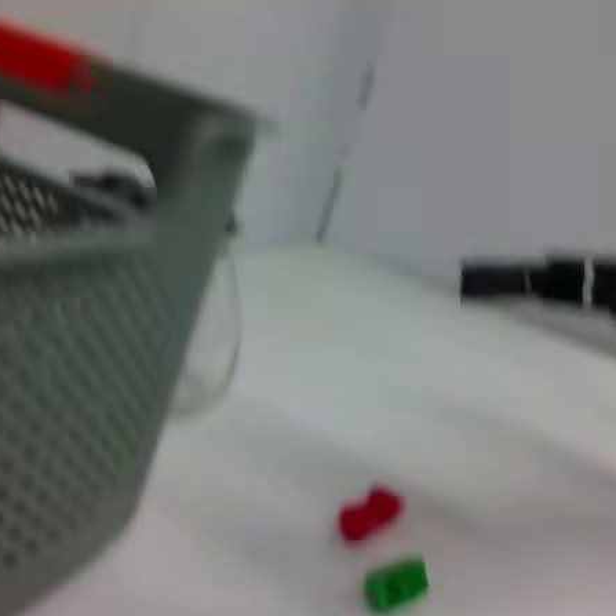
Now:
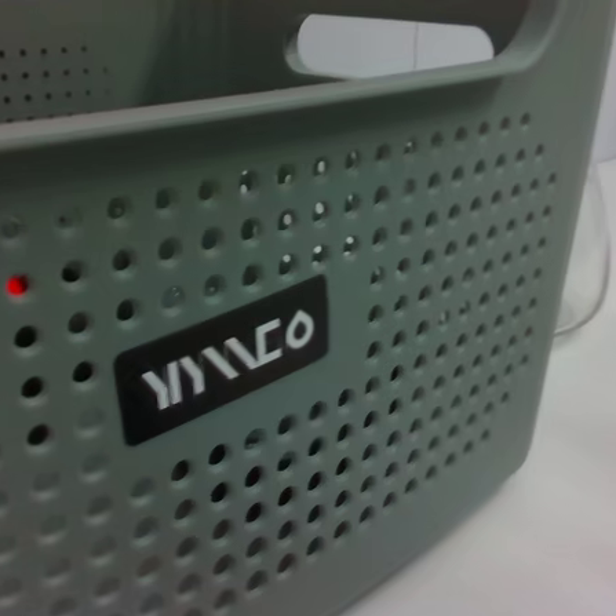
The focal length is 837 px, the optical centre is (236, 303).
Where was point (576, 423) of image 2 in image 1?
[181, 495]
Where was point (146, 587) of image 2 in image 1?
out of view
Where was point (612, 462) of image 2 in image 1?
[199, 532]
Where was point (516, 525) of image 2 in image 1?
[105, 588]
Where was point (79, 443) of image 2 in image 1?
out of view
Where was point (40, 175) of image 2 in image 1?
out of view
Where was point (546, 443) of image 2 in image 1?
[152, 511]
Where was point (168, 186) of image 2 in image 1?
out of view
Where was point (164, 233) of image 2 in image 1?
out of view
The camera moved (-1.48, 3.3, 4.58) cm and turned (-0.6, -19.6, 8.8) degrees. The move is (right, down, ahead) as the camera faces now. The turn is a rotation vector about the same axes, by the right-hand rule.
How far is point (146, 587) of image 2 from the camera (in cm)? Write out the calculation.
Match in image 1: out of view, so can't triangulate
Depth ~ 18.7 cm
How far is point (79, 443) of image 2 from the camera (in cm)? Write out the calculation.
Match in image 1: out of view, so can't triangulate
Depth ~ 16.4 cm
